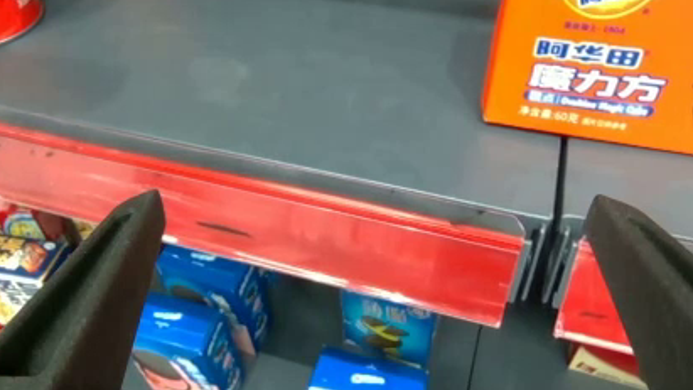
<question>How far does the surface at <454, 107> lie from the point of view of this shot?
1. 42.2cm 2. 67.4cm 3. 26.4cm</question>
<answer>3. 26.4cm</answer>
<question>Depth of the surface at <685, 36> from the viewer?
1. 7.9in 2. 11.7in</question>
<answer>1. 7.9in</answer>
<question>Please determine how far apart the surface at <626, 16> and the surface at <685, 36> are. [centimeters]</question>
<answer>2.2cm.</answer>
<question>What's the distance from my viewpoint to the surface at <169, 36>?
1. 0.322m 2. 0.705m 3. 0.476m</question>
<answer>1. 0.322m</answer>
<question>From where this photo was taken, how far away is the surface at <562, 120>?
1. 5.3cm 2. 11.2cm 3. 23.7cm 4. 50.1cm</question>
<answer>3. 23.7cm</answer>
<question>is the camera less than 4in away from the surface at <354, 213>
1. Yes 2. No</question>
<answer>2. No</answer>
